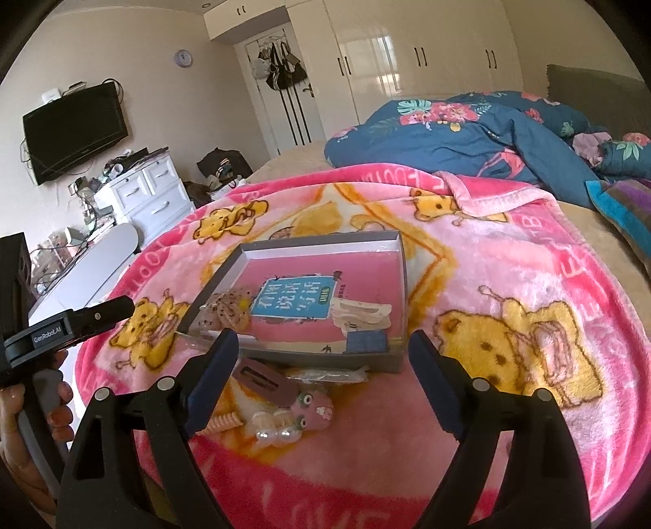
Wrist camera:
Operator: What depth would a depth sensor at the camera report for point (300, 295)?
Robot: about 36.3 centimetres
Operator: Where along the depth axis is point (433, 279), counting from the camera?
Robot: about 33.0 centimetres
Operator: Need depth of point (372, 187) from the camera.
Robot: about 56.9 centimetres
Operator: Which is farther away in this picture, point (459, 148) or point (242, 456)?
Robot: point (459, 148)
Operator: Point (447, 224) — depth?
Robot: about 41.7 centimetres
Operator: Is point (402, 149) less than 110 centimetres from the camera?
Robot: yes
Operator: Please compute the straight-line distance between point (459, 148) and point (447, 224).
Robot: about 24.9 centimetres
